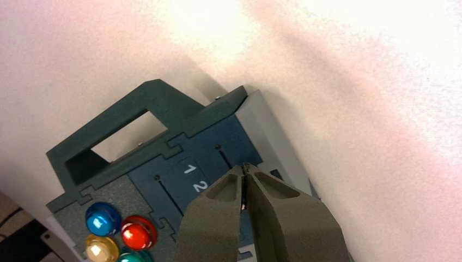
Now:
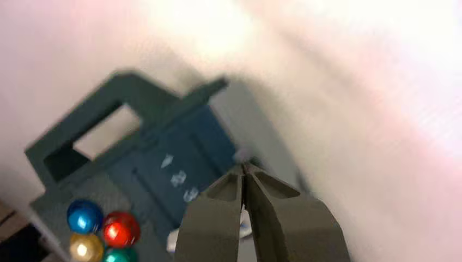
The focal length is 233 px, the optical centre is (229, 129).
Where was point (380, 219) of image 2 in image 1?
[387, 227]
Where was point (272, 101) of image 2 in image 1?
[286, 111]
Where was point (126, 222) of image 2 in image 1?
[144, 227]
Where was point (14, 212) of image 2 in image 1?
[20, 209]
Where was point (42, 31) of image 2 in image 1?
[61, 35]
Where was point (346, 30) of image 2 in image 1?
[361, 45]
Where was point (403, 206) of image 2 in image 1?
[411, 215]
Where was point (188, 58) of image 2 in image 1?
[206, 66]
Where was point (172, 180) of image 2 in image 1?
[195, 185]
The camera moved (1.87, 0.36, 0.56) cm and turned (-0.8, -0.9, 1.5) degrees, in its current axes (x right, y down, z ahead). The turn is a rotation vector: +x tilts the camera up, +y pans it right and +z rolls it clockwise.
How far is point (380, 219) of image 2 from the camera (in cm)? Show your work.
Same point in image 1: (387, 227)
Lens distortion: small
Without the rotation = (387, 227) rotated by (0.8, 0.9, -1.5) degrees = (394, 220)
Shift in x = 394 - 380 = 14 px
Pixels from centre = 394 - 229 = 165 px
Depth = (focal length · move right - pixels from centre · move ahead) / shift = (233 · 1.87 - 165 · 0.56) / 14 = (435.71 - 92.4) / 14 = 343.31 / 14 = 24.5 cm
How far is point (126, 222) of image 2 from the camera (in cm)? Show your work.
Same point in image 1: (144, 227)
Lens distortion: small
Without the rotation = (144, 227) rotated by (0.8, 0.9, -1.5) degrees = (151, 225)
Shift in x = 151 - 126 = 25 px
Pixels from centre = 151 - 229 = -78 px
Depth = (focal length · move right - pixels from centre · move ahead) / shift = (233 · 1.87 - (-78) · 0.56) / 25 = (435.71 - (-43.68)) / 25 = 479.39 / 25 = 19.2 cm
